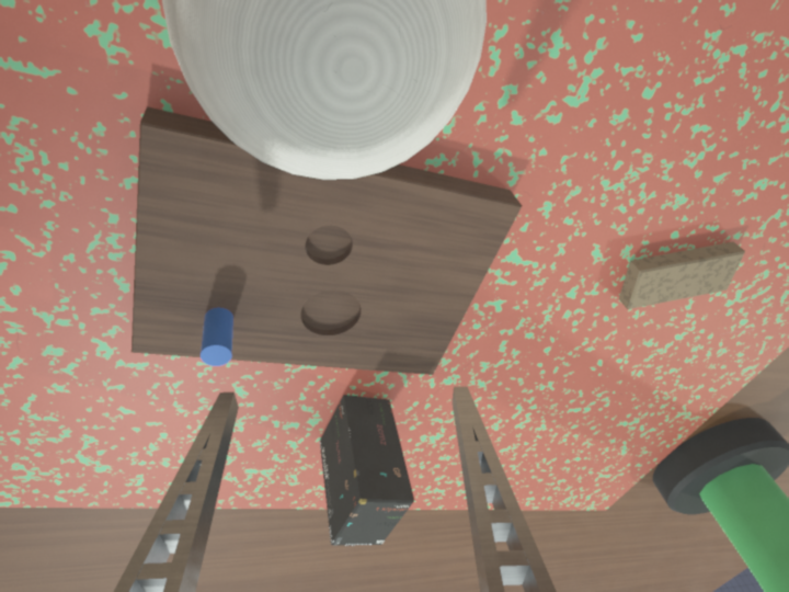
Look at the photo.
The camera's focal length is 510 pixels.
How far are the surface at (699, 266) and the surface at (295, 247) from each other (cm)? 17.4 cm
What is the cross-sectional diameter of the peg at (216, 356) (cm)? 1.0 cm
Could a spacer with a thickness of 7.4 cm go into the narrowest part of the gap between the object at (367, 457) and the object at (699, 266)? yes
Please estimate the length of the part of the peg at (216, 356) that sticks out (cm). 1.9 cm
